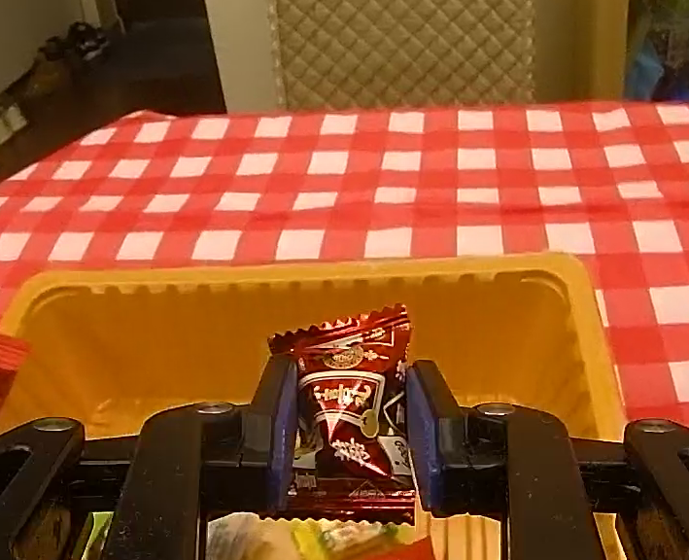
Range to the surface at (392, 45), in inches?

43.9

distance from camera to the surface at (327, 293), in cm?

32.7

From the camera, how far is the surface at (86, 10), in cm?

299.2

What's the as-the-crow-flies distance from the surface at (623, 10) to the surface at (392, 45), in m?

0.381

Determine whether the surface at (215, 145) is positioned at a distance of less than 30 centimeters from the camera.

No

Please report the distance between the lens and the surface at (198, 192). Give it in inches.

20.6

